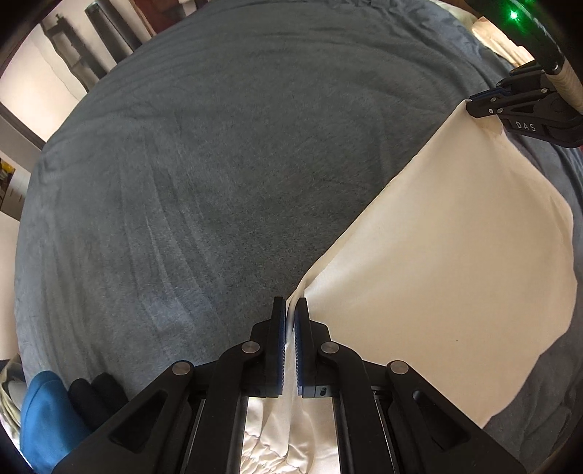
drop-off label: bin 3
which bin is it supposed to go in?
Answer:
it should go in bin 3.
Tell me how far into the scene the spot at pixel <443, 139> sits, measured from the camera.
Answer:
149 millimetres
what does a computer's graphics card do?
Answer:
it handles drawing the images and video that show up on the screen.
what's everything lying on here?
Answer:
a dark grey-blue, fabric-like surface
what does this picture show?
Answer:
two black grippers are at the edge of a cream cloth laid out on a dark grey-blue surface.
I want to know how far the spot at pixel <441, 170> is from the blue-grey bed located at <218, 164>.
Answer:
193 millimetres
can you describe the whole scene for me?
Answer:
a black gripper is at the bottom of the view, over a large piece of cream fabric spread on a dark grey-blue surface. another black gripper with a small green light is at the fabric's edge in the top right. part of something bright blue shows in the bottom left corner.
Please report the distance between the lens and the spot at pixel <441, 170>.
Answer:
141 millimetres
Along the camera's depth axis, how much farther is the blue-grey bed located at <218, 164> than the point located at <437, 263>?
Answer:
58 millimetres
